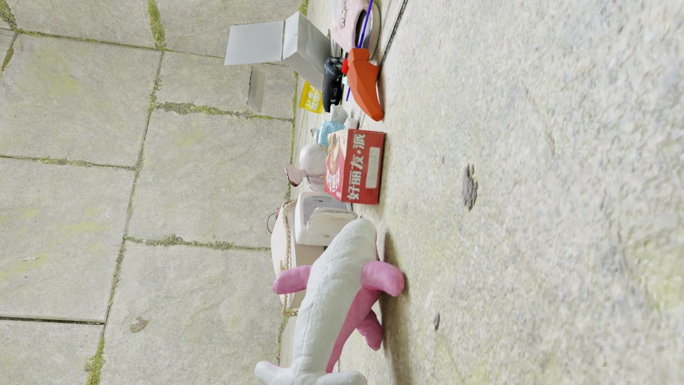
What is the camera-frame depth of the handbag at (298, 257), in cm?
104.7
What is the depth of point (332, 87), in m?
1.20
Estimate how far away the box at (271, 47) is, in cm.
135.9
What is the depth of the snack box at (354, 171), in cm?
84.2
